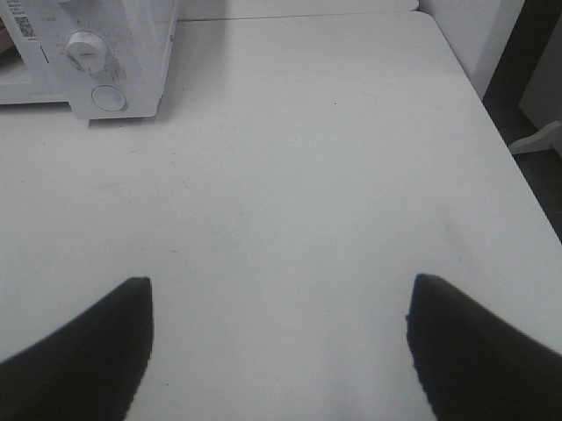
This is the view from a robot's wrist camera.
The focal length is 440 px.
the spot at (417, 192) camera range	460 mm
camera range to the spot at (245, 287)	390 mm
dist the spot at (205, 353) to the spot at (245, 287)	65 mm
